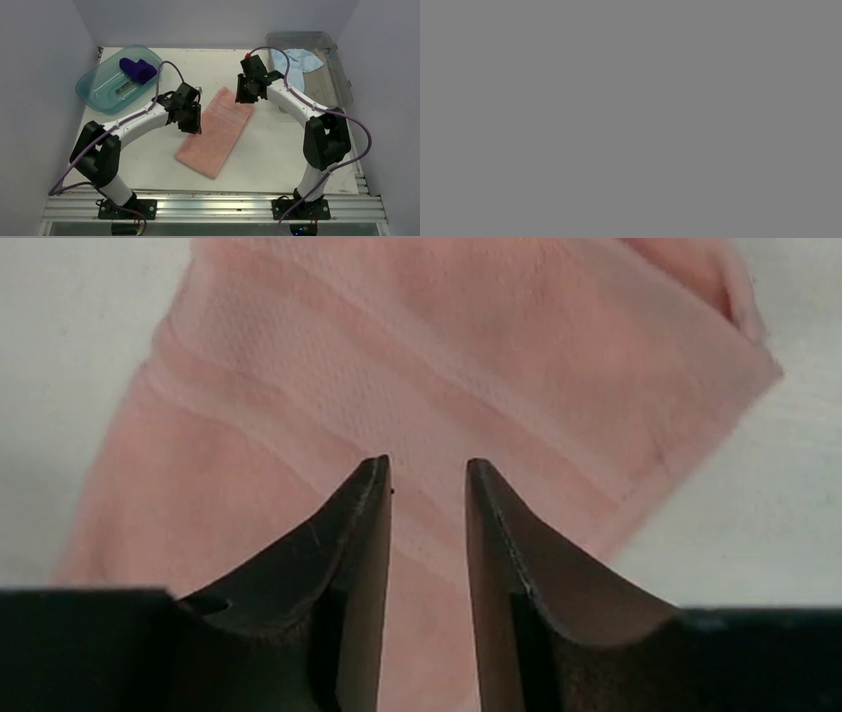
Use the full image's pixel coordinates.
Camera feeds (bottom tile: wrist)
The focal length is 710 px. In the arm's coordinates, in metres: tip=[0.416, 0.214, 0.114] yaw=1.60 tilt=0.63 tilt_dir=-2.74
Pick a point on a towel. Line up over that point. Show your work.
Towel: at (436, 308)
Where the gripper would land: (502, 359)
Offset right in the image ≈ -0.024 m
Offset up in the image ≈ 0.017 m
Image right, in the arm's axes = (cos(yaw), sin(yaw)) = (cos(1.60), sin(1.60)) = (-0.029, 1.000)
Image up, in the arm's axes = (-sin(yaw), cos(yaw)) = (-1.000, -0.029)
Move = offset right * image right + offset up * image up = -0.024 * (-0.029, 1.000) + 0.017 * (-1.000, -0.029) = (-0.016, -0.024) m
Goal = tip + move = (0.416, 0.214) + (-0.016, -0.024) = (0.400, 0.190) m
Length of the move = sqrt((-0.016)^2 + (-0.024)^2) = 0.029 m
Lined up before moving (within 0.02 m)? 0.029 >= 0.02, so no
